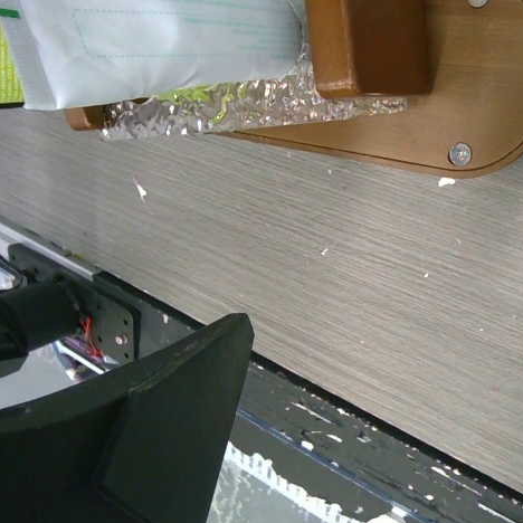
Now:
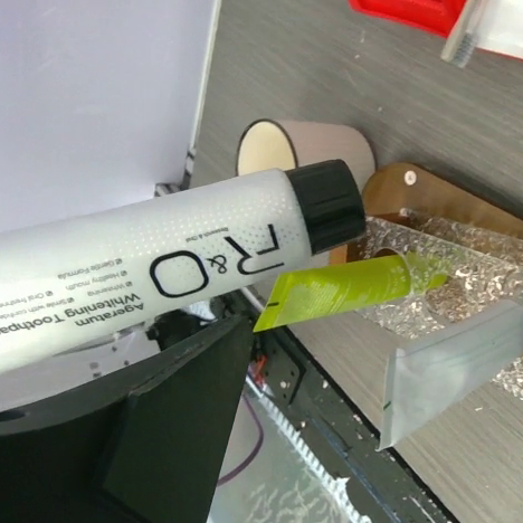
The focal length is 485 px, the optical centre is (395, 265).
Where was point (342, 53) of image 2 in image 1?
out of view
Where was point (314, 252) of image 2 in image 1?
moved
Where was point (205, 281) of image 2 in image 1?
moved
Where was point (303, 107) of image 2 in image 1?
out of view
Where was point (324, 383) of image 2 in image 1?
[164, 317]
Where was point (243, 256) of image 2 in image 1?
moved
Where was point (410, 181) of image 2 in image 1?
out of view
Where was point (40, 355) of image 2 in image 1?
out of view
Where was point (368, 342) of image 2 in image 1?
[191, 239]
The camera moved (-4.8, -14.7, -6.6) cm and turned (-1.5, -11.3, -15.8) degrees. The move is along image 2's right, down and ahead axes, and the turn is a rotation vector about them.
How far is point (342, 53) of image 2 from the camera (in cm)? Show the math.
In image 1: out of view, so can't triangulate
Estimated depth ≈ 45.5 cm
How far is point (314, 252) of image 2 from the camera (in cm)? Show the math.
In image 1: it moved, so can't triangulate
Estimated depth ≈ 14.8 cm
